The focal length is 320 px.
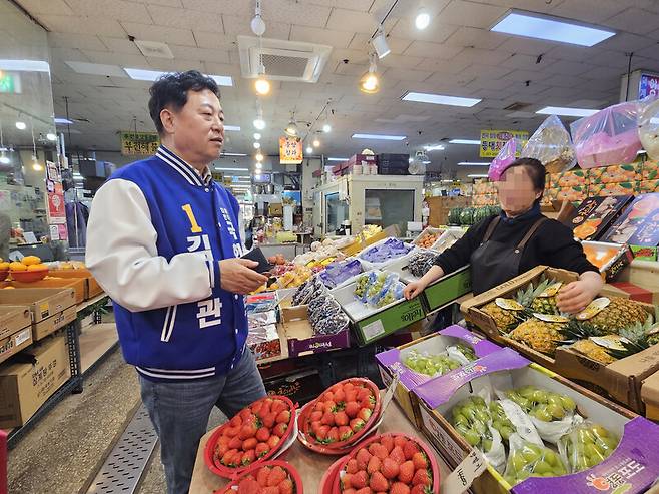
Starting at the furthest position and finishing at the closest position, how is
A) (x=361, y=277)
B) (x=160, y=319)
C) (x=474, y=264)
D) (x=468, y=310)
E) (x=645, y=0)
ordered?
(x=645, y=0) > (x=361, y=277) > (x=474, y=264) > (x=468, y=310) > (x=160, y=319)

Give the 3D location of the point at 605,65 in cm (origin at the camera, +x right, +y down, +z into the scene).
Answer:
(476, -313, 556)

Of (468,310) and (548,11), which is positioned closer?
(468,310)

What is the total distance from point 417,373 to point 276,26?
4705 mm

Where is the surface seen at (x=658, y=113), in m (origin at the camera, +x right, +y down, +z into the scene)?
(2.03, -0.82, 1.99)

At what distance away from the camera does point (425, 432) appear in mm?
1066

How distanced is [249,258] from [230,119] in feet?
28.5

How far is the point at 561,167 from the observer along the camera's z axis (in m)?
2.99

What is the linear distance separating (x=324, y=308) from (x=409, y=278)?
92cm

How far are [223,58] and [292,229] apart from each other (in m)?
5.12

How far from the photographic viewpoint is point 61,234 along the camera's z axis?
14.9 feet

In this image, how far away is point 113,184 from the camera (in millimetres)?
1053

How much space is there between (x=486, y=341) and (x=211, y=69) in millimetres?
6263

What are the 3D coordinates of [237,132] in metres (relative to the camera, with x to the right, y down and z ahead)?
(-2.89, -3.60, 10.16)

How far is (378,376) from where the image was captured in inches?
94.3

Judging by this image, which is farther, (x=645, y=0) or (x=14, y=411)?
(x=645, y=0)

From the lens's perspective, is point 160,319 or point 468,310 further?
point 468,310

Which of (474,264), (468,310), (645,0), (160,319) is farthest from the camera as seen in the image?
(645,0)

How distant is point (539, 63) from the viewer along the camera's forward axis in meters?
5.48

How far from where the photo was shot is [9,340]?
2230 mm

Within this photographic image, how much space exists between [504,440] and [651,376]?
43 centimetres

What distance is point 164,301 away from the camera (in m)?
1.00

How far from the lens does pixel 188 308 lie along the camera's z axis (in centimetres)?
114
